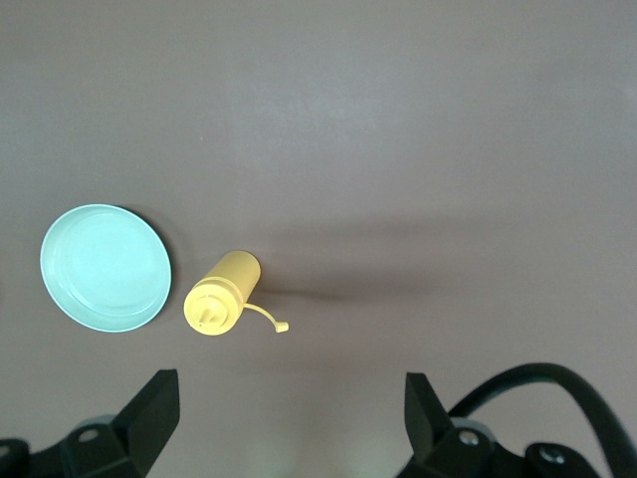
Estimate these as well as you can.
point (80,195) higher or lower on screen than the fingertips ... higher
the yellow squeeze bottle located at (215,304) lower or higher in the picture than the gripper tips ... higher
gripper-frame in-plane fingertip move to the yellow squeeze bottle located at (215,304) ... left 10.3 cm, then down 4.0 cm
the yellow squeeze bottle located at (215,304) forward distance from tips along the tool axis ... 25.8 cm
